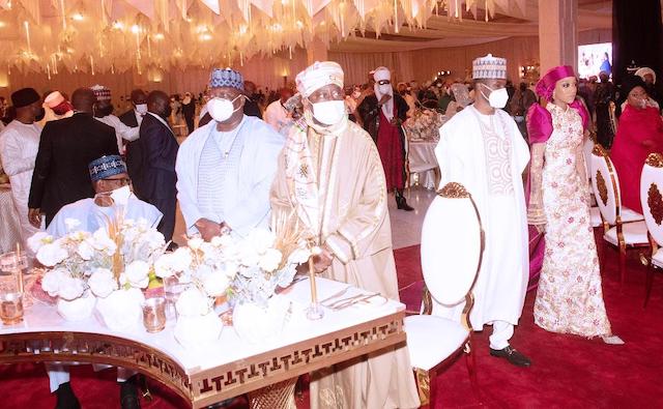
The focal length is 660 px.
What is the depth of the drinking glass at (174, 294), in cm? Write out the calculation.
Opposite edges: (171, 276), (175, 318)
Actual size ≈ 14.4 cm
Apparent size = √((175 - 171)² + (318 - 276)²) = 42 px
Depth = focal length × actual size / apparent size = 660 × 14.4 / 42 = 226.3 cm
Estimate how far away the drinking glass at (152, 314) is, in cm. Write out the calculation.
Opposite edges: (152, 296), (154, 333)
Actual size ≈ 11.4 cm
Apparent size = √((154 - 152)² + (333 - 296)²) = 37 px
Depth = focal length × actual size / apparent size = 660 × 11.4 / 37 = 203.4 cm
